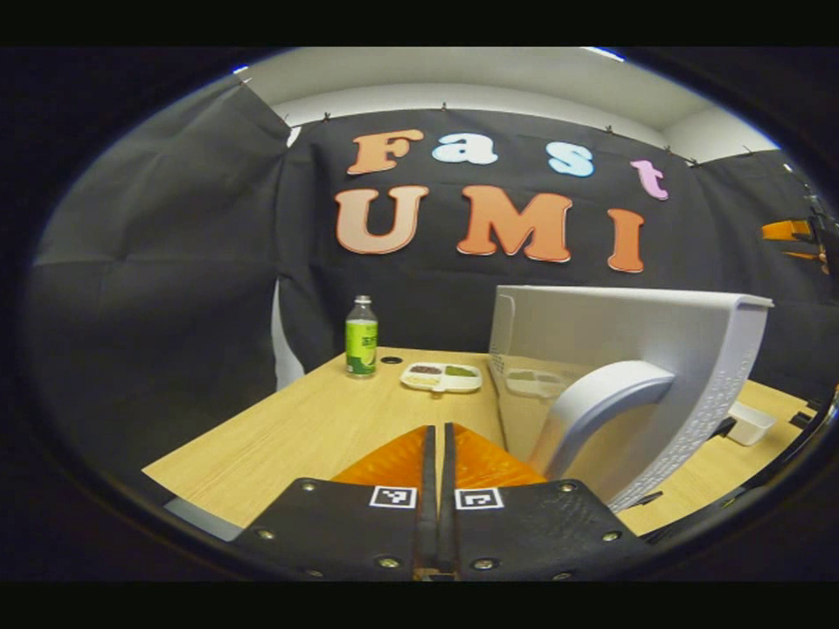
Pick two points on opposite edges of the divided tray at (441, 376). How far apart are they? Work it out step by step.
Actual span ≈ 17.8 cm
Edges: (400, 376), (482, 379)
Apparent span = sqrt((482 - 400)^2 + (379 - 376)^2) = 82 px
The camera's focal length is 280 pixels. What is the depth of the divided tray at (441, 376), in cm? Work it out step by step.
Depth = focal length * actual span / apparent span = 280 * 17.8 / 82 = 60.8 cm
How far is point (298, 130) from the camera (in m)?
0.857
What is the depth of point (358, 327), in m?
0.519
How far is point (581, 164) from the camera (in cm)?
79.3
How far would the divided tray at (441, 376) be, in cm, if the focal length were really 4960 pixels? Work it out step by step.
Depth = focal length * actual span / apparent span = 4960 * 17.8 / 82 = 1076.7 cm
